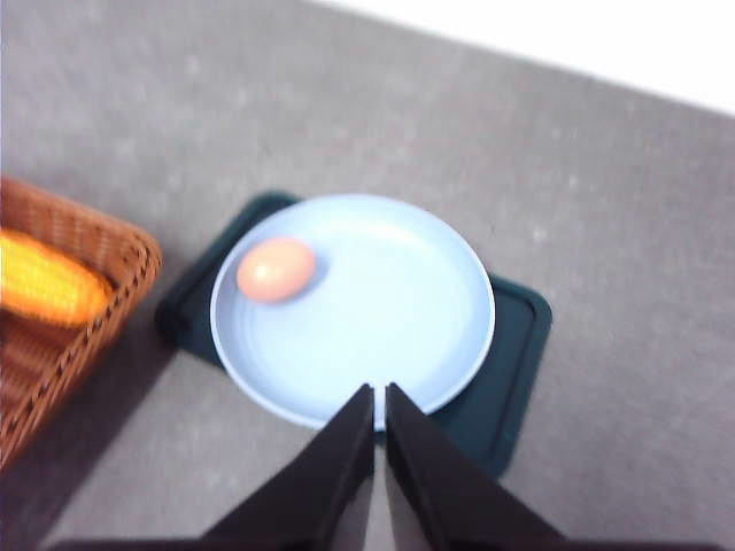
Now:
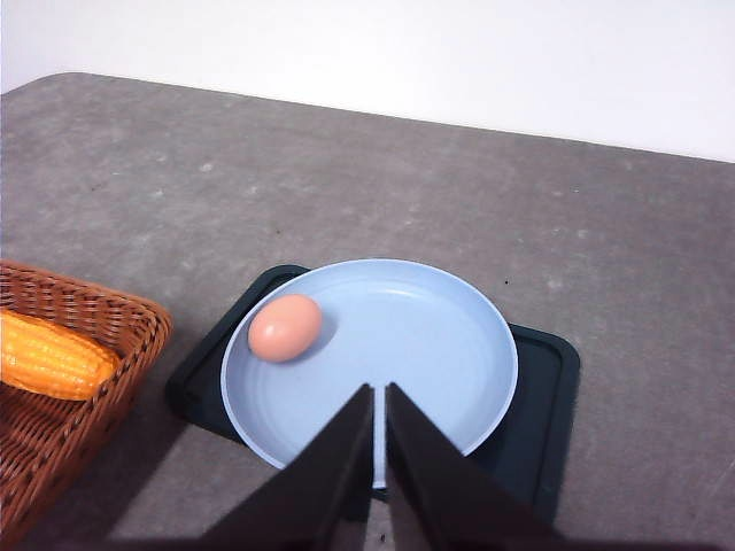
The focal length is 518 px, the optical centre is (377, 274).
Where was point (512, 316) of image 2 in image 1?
[494, 265]
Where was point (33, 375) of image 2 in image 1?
[25, 297]
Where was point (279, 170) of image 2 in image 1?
[270, 77]
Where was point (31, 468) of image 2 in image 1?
[31, 397]
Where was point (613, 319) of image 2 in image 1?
[590, 276]
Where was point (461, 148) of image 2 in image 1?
[464, 69]
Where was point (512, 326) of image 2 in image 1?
[493, 277]
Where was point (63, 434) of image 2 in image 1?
[60, 365]
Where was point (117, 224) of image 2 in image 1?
[98, 126]
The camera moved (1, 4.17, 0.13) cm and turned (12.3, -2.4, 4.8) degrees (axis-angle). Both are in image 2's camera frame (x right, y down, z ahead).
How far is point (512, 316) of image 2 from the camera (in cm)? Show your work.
In image 1: (494, 265)
Lens distortion: small
Without the rotation = (494, 265) rotated by (-12.3, 2.4, -4.8) degrees = (523, 367)
Disparity in y = 367 − 316 = 51 px
Pixels from centre = 367 − 274 = 93 px
Depth = (focal length × move down − pixels from centre × move ahead) / disparity = (518 × 4.17 − 93 × 0.13) / 51 = (2160.06 − 12.09) / 51 = 2147.97 / 51 = 42.1 cm
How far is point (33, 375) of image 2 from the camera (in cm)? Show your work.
In image 1: (25, 297)
Lens distortion: small
Without the rotation = (25, 297) rotated by (-12.3, 2.4, -4.8) degrees = (51, 438)
Disparity in y = 438 − 375 = 63 px
Pixels from centre = 438 − 274 = 164 px
Depth = (focal length × move down − pixels from centre × move ahead) / disparity = (518 × 4.17 − 164 × 0.13) / 63 = (2160.06 − 21.32) / 63 = 2138.74 / 63 = 33.9 cm
